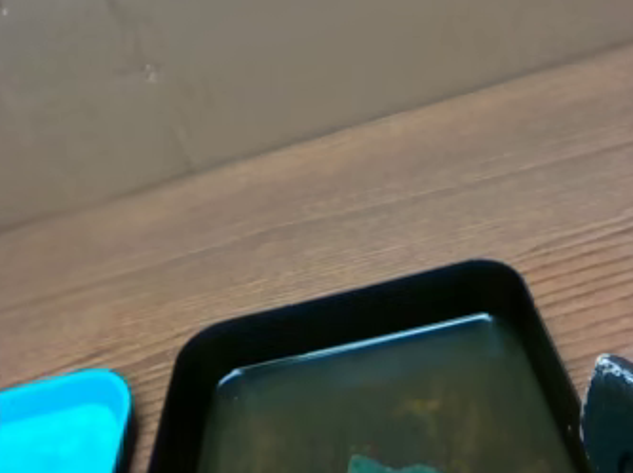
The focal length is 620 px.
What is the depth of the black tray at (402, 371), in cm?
29.8
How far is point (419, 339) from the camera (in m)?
0.341
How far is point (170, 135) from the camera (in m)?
0.644
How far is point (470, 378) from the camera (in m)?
0.306
